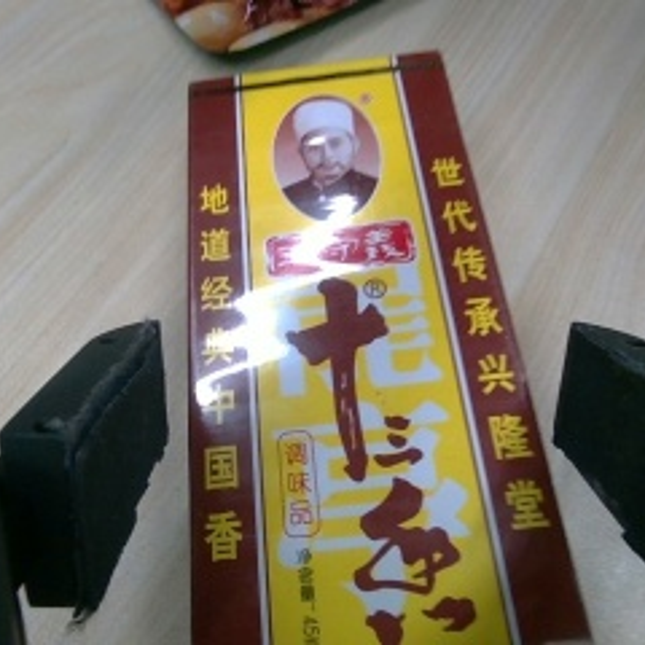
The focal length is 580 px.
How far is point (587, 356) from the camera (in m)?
0.088
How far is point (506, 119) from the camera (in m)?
0.153
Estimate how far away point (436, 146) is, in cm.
12.0
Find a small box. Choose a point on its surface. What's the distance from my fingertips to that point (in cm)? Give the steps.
Where the fingertips would meet: at (364, 356), depth ≈ 11.2 cm
Small box: at (377, 528), depth ≈ 9.0 cm
Forward = object depth − fingertip depth = 9.0 − 11.2 = -2.2 cm
Right of the fingertips ≈ 0.0 cm
Down from the fingertips ≈ 2.5 cm
Straight-line distance = √(forward² + right² + down²) = √((-2.2)² + 0.0² + 2.5²) = 3.3 cm
